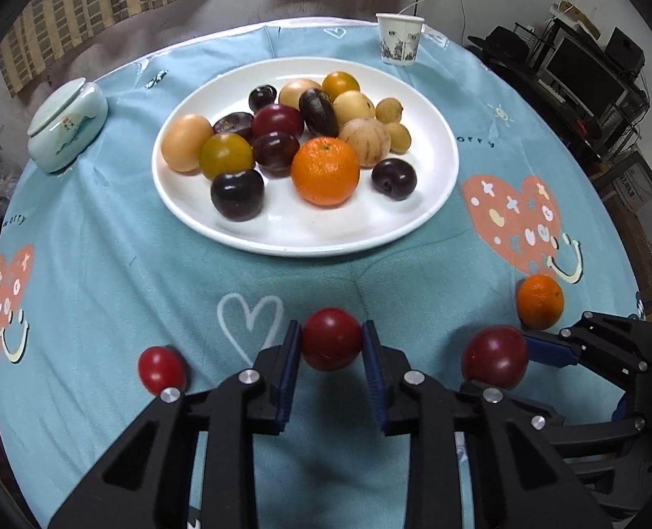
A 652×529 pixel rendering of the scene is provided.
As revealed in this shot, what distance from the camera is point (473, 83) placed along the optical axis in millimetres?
298

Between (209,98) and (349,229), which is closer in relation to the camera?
(349,229)

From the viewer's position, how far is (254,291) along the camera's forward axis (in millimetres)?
159

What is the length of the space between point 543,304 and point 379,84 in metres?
0.26

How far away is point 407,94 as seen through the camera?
222mm

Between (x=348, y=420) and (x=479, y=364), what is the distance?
8.0cm

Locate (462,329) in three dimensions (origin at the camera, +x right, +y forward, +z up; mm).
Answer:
(93, 160, -45)

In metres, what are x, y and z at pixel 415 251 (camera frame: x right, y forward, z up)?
(0.063, 0.179, 0.009)

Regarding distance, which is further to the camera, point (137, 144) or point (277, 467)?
point (137, 144)

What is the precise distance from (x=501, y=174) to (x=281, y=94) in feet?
0.77

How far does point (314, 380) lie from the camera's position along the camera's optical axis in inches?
5.62

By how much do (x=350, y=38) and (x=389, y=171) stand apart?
351 millimetres

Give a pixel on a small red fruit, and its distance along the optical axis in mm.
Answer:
[333, 345], 115 mm

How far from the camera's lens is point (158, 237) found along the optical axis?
0.17 metres

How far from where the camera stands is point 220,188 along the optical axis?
14.9cm

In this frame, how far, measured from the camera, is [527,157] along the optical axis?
236 millimetres

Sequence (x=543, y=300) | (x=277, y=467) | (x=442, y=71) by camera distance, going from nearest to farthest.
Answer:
1. (x=277, y=467)
2. (x=543, y=300)
3. (x=442, y=71)

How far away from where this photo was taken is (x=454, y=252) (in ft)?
0.59
